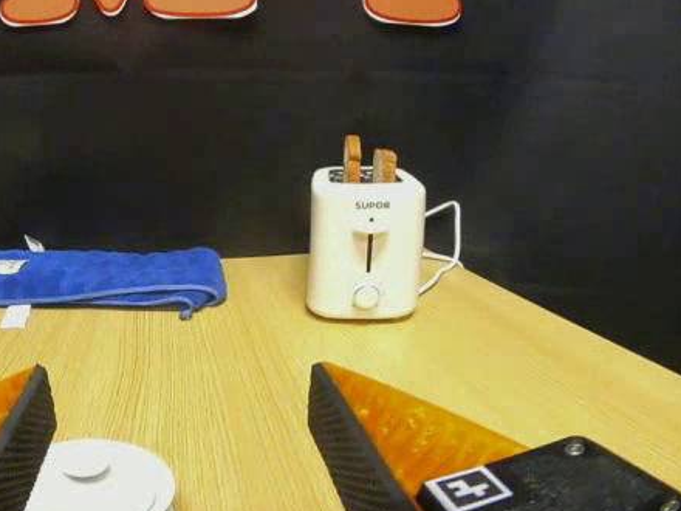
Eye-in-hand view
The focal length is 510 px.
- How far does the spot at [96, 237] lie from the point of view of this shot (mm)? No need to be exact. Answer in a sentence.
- By my estimate, the spot at [96, 237] is 702 mm from the camera.
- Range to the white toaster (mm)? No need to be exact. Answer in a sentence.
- The z-distance from the camera to the white toaster is 546 mm.
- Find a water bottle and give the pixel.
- No water bottle in view, so I can't say.
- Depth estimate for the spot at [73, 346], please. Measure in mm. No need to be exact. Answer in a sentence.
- By my estimate, the spot at [73, 346] is 449 mm from the camera.
